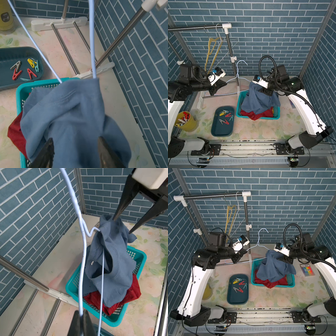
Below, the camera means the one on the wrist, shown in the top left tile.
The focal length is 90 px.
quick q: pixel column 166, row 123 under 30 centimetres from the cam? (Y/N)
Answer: N
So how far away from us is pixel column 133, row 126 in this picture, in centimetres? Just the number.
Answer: 57.8
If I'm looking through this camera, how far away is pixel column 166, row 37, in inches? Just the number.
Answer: 16.9
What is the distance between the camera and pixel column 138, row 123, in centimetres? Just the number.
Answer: 59.5
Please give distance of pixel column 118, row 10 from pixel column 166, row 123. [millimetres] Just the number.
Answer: 604
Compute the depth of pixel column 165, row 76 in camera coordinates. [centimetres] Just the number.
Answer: 45.5
